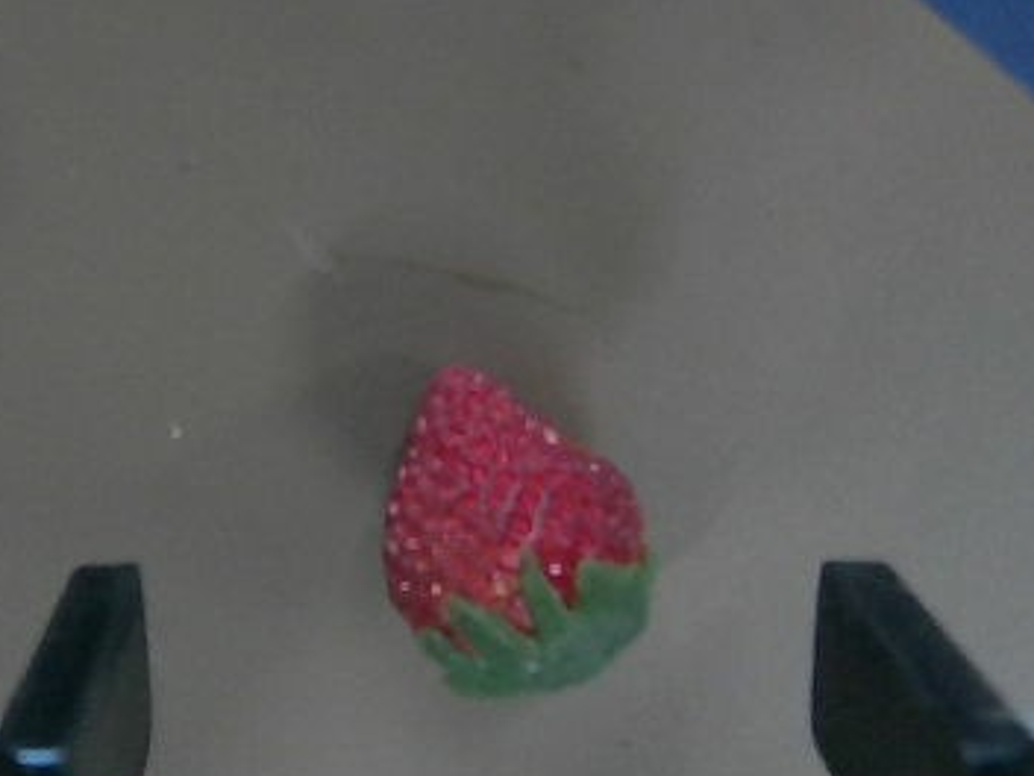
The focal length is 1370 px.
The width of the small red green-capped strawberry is 3 centimeters.
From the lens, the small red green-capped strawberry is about 16 centimeters away.
